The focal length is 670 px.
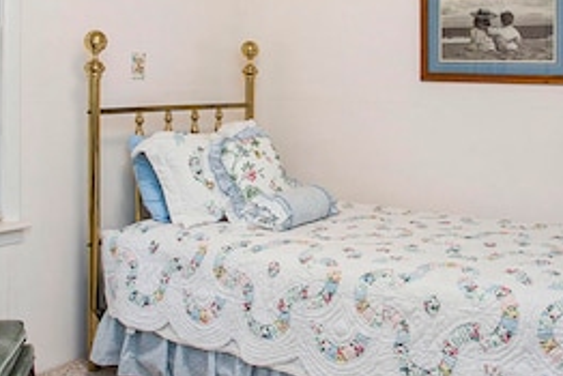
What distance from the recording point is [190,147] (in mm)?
3165

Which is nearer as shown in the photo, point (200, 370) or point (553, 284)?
point (553, 284)

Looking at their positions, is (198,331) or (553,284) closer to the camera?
(553,284)

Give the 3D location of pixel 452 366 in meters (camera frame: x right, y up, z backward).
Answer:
(0.54, -0.55, -2.18)

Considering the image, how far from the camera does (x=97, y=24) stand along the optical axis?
3180 millimetres

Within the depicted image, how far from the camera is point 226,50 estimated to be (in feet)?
13.0

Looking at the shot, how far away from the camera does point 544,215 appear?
10.6 ft

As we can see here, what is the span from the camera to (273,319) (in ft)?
8.42

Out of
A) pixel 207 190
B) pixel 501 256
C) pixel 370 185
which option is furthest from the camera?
pixel 370 185

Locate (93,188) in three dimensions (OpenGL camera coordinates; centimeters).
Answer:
(-84, 1, -306)

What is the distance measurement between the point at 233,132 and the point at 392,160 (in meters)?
0.92

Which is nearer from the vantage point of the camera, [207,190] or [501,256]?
[501,256]

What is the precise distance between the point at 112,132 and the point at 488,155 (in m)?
1.88

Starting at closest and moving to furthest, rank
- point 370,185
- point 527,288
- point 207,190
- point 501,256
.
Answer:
point 527,288 < point 501,256 < point 207,190 < point 370,185

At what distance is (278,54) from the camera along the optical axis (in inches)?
157

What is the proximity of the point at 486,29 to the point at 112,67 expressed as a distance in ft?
6.17

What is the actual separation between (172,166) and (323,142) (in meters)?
1.10

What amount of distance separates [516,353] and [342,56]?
2.12m

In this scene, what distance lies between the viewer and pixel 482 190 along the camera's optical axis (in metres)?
3.38

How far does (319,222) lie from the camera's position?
315 centimetres

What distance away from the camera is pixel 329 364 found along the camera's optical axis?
2424 millimetres

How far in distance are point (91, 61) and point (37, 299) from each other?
3.57 ft

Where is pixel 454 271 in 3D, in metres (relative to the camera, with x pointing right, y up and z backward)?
(0.60, -0.28, -2.34)
